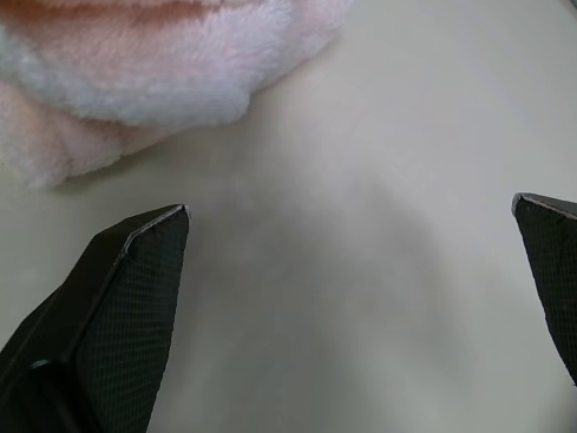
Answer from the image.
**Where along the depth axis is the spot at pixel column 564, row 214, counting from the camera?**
8.1 centimeters

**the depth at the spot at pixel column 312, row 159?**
15.1 centimeters

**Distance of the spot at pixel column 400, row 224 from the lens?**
15.9 centimeters

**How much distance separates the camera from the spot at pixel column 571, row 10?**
39.1 centimeters

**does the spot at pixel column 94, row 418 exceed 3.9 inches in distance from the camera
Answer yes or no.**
no

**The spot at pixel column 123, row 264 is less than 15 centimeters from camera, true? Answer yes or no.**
yes

